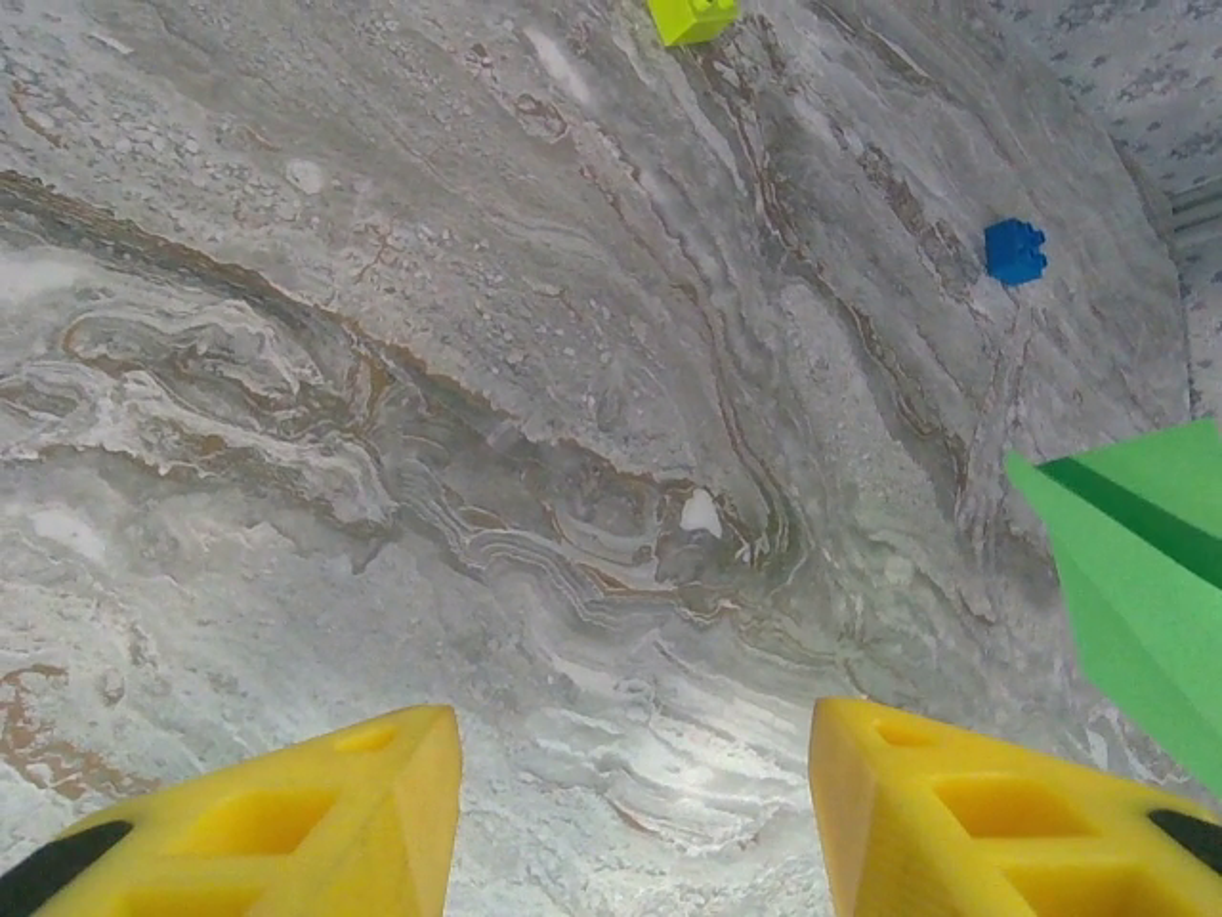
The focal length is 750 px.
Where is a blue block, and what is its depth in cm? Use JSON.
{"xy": [1016, 262], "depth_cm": 46.0}
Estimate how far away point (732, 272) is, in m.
0.325
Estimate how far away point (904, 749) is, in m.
0.075
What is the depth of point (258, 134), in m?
0.213
